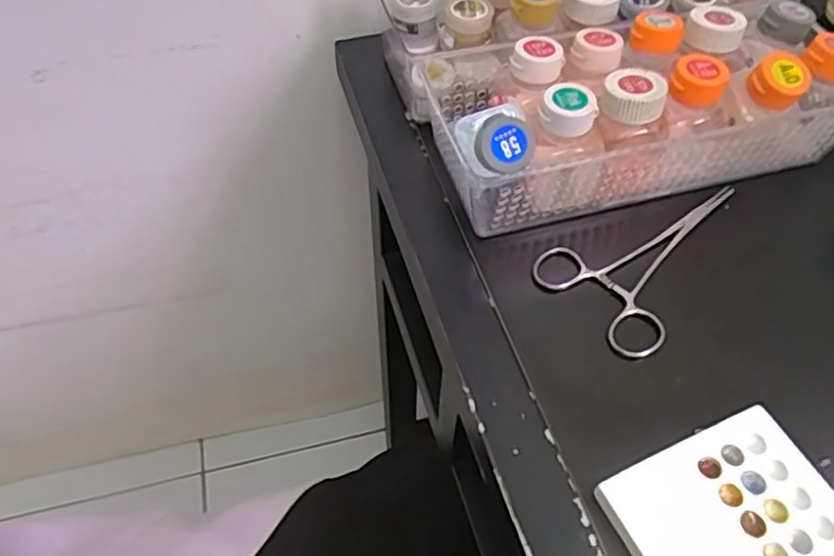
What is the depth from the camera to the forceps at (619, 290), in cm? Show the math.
Edge pixels: (532, 265), (732, 195)
Actual size across the line of sight ≈ 12.7 cm
Size in pixels = √((732 - 532)² + (265 - 195)²) = 212 px
Focal length ≈ 640 px
Distance from the camera = focal length · actual size / size in pixels = 640 · 12.7 / 212 = 38.3 cm
